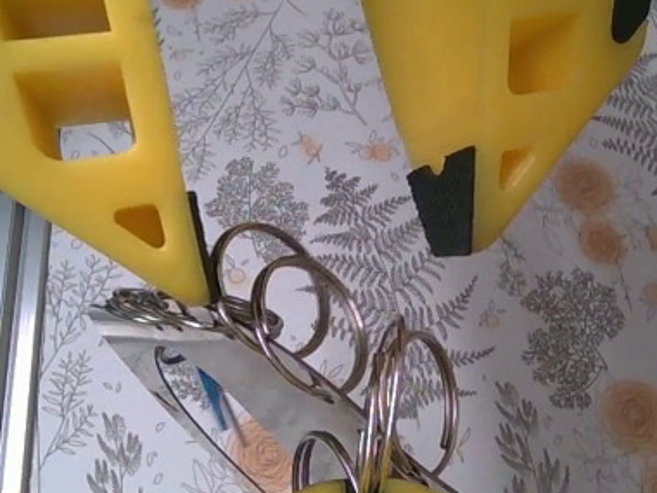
Could you estimate how much farther point x=630, y=92 is from the camera than point x=163, y=436? (Unit: meters)
roughly 0.128 metres

Could you estimate how much farther point x=279, y=213 is from the camera than point x=431, y=32? (Unit: meters)
roughly 0.302 metres

How far is point x=630, y=92 away from point x=25, y=435? (Unit: meters)
roughly 0.430 metres

Between point x=163, y=436 and point x=431, y=32, how far is it? (Unit: meters)
roughly 0.285 metres

Does point x=261, y=139 sit beyond the 0.89 metres mark from the camera? True or false?
false

